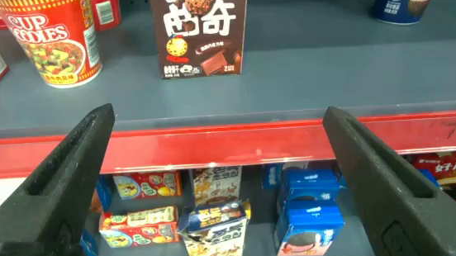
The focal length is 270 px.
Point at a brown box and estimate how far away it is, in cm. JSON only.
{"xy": [198, 5], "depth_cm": 23.1}
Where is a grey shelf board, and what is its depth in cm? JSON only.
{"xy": [330, 57], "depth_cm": 31.1}
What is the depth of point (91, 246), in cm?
49.9
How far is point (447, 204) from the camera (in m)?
0.075
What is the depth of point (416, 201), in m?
0.076
